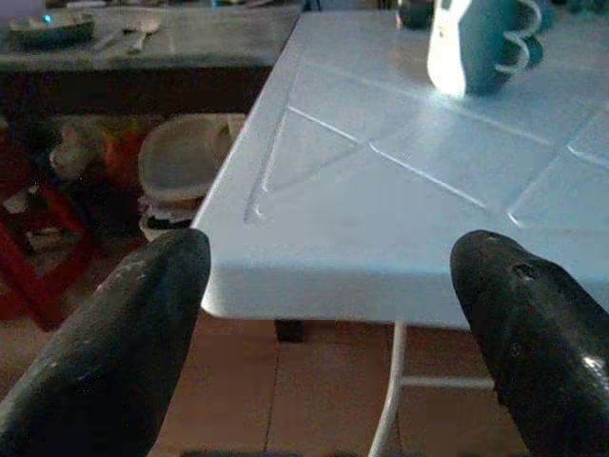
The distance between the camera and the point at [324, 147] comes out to 276 mm.
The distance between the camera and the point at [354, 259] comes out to 181 mm.
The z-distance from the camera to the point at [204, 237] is 101 mm.
